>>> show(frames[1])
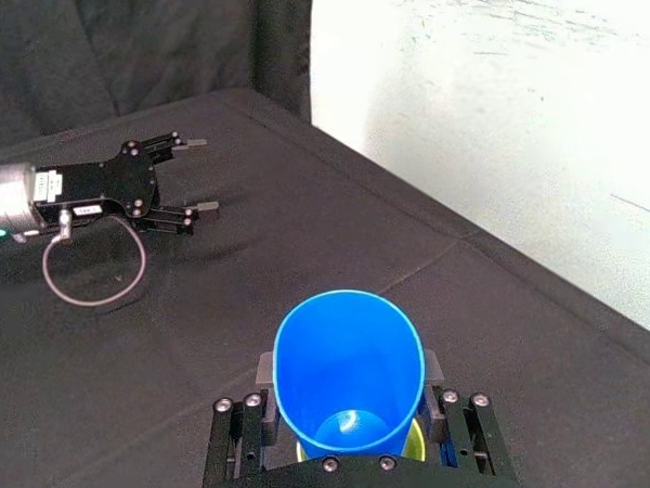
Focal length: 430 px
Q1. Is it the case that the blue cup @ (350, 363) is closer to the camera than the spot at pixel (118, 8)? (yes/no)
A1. Yes

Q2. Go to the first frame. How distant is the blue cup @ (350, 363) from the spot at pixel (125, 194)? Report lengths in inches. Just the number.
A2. 10.5

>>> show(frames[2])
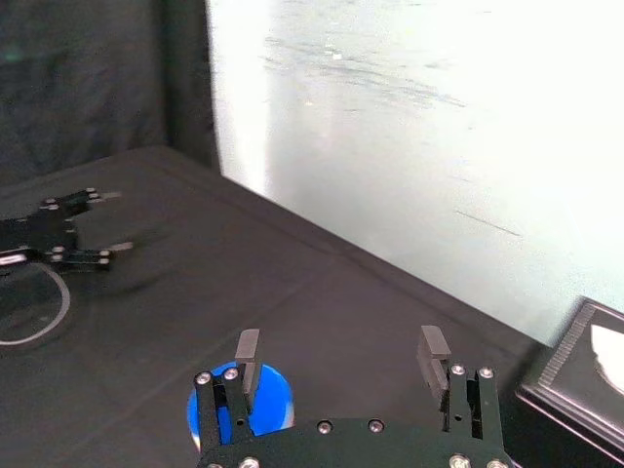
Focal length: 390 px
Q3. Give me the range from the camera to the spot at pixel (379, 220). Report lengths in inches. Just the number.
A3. 34.0

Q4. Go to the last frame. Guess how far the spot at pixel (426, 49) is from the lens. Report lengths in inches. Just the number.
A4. 24.6

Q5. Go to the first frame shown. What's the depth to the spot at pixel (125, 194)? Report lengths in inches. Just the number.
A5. 14.3

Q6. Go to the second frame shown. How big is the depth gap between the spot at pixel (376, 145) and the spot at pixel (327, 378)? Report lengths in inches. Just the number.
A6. 15.9

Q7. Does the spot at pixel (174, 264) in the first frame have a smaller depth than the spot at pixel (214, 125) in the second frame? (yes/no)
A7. Yes

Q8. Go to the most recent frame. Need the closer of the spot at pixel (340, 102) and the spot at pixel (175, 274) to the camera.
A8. spot at pixel (175, 274)

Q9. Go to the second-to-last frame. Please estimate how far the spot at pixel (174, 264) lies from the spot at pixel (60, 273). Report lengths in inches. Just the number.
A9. 4.8

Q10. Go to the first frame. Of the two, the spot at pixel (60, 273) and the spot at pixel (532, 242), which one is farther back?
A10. spot at pixel (532, 242)

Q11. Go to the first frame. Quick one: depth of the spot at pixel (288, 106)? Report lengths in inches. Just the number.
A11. 36.1

